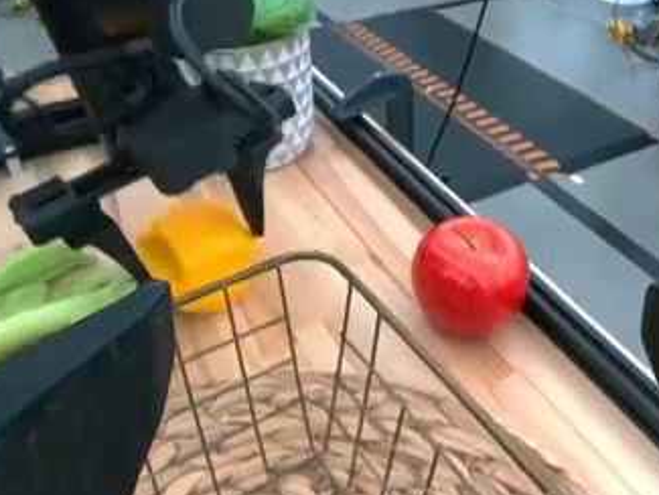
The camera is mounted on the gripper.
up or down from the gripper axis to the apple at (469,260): down
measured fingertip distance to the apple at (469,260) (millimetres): 329
